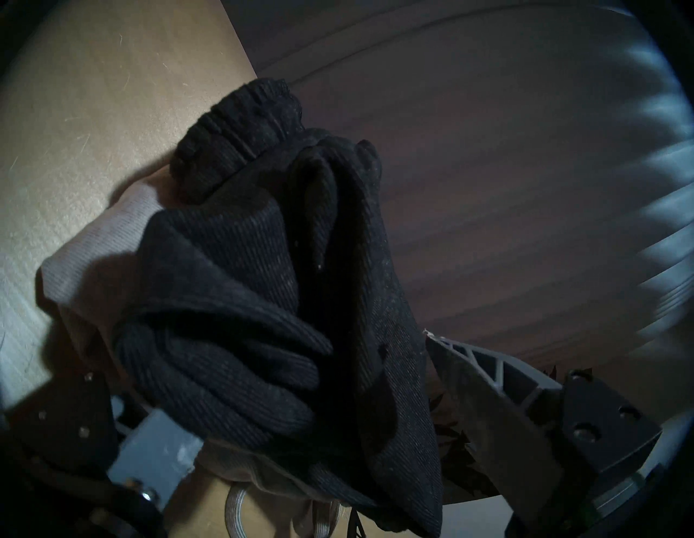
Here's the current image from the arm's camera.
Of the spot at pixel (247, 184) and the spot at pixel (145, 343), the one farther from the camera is the spot at pixel (247, 184).
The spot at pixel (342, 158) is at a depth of 7.6 cm.
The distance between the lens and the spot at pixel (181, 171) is 9.4 cm.
